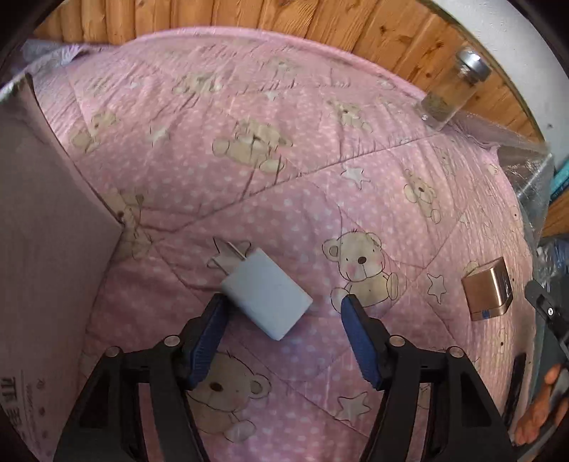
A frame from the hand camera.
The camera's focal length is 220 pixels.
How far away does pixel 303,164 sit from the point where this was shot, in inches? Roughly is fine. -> 7 inches
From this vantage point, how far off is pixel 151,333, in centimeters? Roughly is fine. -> 10 centimeters
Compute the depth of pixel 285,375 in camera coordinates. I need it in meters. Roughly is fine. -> 0.11 meters
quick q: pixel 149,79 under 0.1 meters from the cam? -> no
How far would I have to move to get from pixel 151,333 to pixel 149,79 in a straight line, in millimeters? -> 287 millimeters
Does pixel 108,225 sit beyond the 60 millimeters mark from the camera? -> yes
